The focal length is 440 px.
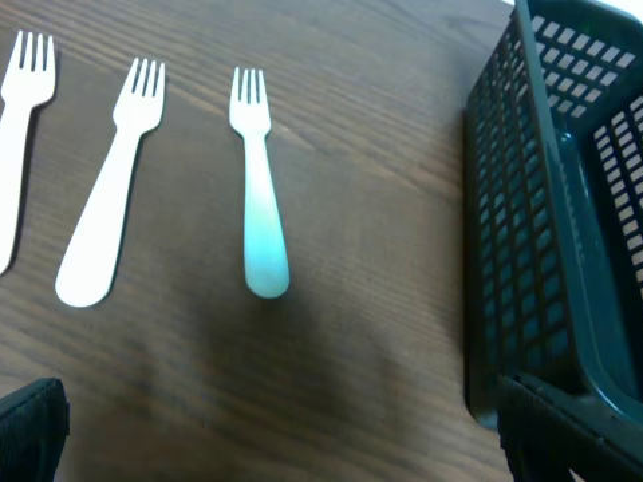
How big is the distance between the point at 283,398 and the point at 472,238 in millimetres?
147

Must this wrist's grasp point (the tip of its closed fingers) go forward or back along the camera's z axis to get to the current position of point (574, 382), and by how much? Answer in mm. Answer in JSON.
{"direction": "forward", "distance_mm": 53}

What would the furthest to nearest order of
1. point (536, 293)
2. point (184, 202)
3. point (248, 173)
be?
point (248, 173), point (184, 202), point (536, 293)

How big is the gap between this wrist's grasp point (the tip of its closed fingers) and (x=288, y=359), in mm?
110

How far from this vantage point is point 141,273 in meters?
0.20

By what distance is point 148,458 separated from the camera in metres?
0.16

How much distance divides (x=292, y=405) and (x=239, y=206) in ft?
0.36

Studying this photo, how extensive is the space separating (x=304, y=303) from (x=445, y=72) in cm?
26.9

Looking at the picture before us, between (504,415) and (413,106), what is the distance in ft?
0.94

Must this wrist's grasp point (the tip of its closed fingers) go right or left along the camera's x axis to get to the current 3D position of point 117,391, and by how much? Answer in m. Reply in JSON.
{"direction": "left", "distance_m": 0.076}

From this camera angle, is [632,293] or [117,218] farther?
[632,293]

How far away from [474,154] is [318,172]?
0.11 meters

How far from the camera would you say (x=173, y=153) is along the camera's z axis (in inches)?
9.70

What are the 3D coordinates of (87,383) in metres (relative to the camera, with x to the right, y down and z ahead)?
(-0.095, 0.058, 0.170)

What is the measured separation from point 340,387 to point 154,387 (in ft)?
0.27

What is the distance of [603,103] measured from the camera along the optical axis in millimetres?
345

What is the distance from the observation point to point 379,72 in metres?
0.36

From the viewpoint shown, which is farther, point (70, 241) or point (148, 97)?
point (148, 97)

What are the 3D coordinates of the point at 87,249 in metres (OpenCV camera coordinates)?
(-0.110, 0.004, 0.197)

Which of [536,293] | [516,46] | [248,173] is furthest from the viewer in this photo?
[516,46]

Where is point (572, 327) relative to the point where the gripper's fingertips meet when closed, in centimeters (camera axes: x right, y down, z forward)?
(9.1, -0.5, 5.5)

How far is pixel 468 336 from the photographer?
0.23 m

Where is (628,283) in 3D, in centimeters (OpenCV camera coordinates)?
(18.7, 2.6, 27.7)

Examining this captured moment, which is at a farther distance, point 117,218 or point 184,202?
point 184,202

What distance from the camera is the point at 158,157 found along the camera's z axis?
24.1cm

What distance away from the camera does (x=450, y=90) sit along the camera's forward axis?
14.70 inches

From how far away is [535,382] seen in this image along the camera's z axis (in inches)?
3.43
